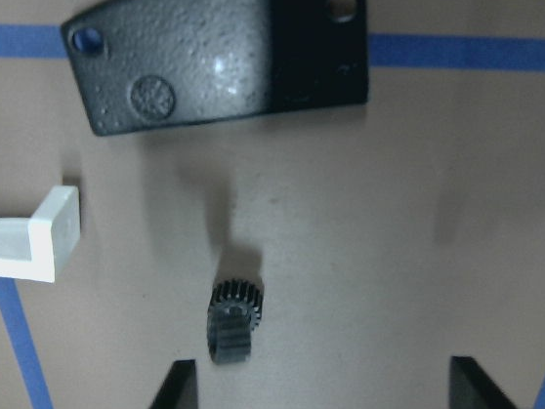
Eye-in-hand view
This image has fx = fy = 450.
[INFO] the small toothed metal gear aperture needed (centimeters): 2.0
[INFO] the small toothed metal gear depth value (centimeters): 17.9
